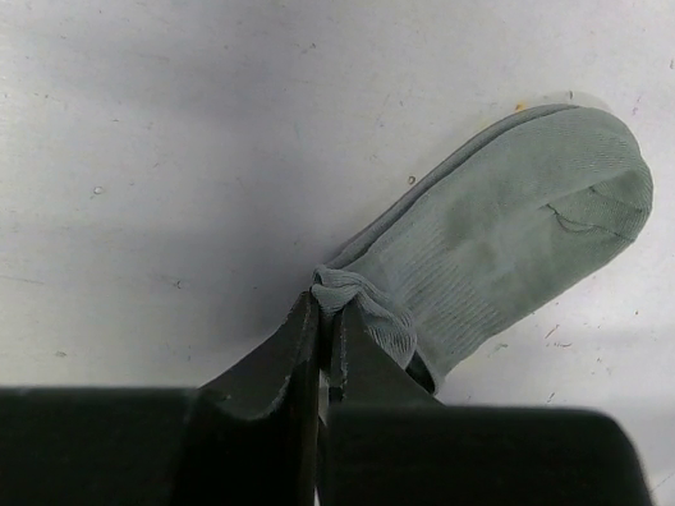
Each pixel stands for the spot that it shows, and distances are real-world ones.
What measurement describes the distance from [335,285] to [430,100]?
61 mm

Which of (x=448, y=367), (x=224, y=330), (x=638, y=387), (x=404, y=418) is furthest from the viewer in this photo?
(x=638, y=387)

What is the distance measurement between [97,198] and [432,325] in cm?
11.6

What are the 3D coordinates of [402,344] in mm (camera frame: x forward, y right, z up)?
(165, 21, -30)

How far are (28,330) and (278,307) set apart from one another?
0.07 metres

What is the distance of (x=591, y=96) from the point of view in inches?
6.70

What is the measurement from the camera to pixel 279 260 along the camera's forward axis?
5.92 inches

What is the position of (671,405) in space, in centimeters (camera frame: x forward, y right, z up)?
(33.9, 23.3, -10.6)

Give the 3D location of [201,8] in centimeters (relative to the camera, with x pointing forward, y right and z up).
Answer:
(11.0, -3.0, 5.4)

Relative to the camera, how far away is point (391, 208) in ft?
0.51

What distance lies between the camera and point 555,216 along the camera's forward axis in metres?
0.18

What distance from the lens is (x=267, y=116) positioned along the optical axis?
0.419ft

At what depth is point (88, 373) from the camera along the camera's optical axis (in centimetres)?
14.3

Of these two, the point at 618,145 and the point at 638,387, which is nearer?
the point at 618,145

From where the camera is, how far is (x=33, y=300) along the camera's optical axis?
0.415 ft

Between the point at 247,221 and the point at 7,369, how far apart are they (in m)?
0.07

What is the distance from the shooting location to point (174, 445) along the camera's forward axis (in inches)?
1.29

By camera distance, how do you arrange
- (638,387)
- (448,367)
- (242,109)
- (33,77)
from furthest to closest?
(638,387) > (448,367) > (242,109) > (33,77)

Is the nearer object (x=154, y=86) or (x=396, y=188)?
(x=154, y=86)

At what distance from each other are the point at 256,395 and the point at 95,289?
0.07m

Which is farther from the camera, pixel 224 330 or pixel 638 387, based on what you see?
pixel 638 387

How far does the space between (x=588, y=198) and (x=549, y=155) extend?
3.0 centimetres

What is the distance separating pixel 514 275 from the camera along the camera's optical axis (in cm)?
18.2
